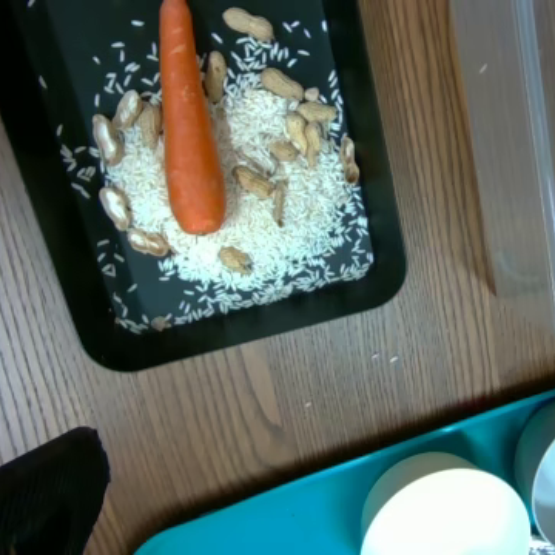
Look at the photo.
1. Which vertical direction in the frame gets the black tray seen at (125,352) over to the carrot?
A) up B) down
A)
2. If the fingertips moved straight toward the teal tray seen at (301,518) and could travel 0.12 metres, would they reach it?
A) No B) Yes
A)
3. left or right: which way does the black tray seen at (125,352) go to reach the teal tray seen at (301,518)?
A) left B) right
B)
